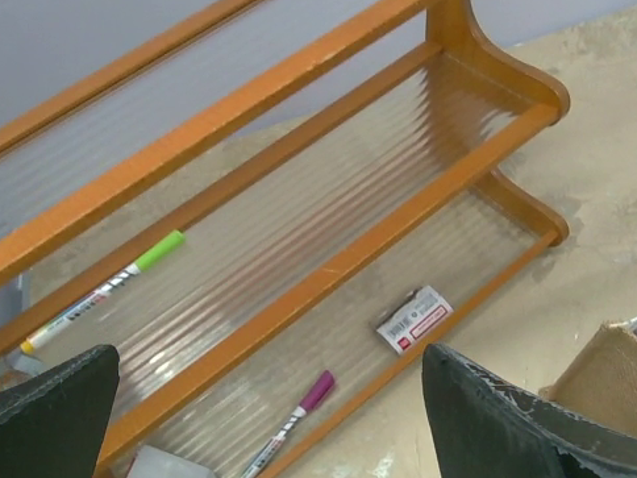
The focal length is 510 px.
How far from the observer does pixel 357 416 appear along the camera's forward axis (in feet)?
1.50

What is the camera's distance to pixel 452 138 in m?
0.51

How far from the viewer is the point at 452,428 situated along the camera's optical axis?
11.9 centimetres

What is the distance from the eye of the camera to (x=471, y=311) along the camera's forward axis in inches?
19.76

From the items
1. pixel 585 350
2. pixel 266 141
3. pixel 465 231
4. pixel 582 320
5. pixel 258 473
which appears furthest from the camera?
pixel 266 141

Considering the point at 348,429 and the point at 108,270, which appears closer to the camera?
the point at 108,270

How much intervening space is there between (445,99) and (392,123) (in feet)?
0.18

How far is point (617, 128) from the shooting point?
0.61 m

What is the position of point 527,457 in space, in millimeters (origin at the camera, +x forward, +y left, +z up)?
(82, -34, -35)

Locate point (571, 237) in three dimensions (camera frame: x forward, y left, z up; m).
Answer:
(0.535, -0.260, 0.001)

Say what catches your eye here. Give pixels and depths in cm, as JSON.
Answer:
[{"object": "purple marker", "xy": [282, 435], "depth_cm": 44.3}, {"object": "green marker", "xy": [107, 290], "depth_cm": 37.5}, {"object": "white packet", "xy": [415, 319], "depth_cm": 48.1}]

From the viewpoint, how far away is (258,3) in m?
0.33

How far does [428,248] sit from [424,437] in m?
0.20

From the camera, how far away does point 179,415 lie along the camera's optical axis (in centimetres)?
47.7

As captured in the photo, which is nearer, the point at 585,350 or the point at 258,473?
the point at 585,350

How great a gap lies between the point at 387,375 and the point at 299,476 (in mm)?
116

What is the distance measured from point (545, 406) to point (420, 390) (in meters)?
0.39

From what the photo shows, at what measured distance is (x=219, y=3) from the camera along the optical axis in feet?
1.08
